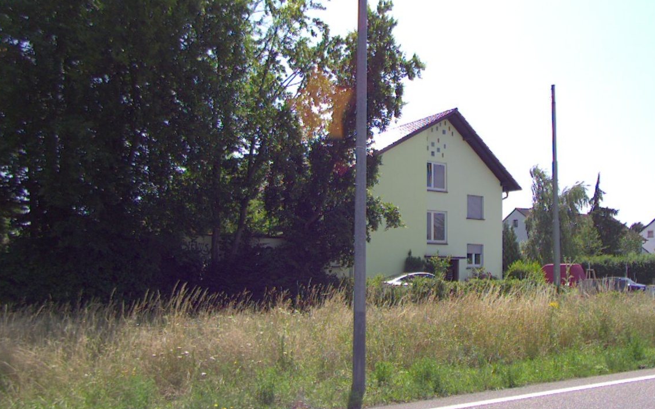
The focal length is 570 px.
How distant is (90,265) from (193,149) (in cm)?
452

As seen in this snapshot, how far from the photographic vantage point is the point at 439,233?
105 ft

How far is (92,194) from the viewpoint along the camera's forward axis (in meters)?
13.2

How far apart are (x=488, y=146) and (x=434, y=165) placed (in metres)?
3.32

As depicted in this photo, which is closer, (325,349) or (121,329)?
(325,349)

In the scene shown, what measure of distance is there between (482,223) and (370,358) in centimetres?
2782

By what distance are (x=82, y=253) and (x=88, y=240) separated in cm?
154

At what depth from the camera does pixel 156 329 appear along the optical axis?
7930 mm

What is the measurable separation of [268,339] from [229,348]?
0.53 meters

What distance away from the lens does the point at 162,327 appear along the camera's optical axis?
279 inches

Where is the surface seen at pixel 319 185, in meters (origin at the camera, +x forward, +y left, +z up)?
(21.17, 0.29, 0.64)

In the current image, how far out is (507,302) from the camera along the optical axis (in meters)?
8.95

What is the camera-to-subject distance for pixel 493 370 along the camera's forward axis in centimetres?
742

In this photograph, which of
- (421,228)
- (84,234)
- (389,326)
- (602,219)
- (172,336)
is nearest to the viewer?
(172,336)

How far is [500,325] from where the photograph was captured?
921cm

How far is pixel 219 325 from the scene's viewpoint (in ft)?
25.4

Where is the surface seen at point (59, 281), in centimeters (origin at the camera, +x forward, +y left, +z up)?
(1652, 776, -215)

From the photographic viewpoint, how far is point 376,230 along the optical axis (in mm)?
28419

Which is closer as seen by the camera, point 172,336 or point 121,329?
point 172,336

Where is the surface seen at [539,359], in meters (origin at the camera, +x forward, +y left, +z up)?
(8.37, -3.18, -2.23)

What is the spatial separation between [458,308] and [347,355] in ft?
11.8

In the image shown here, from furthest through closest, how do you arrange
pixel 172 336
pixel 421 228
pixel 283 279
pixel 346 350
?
pixel 421 228, pixel 283 279, pixel 172 336, pixel 346 350
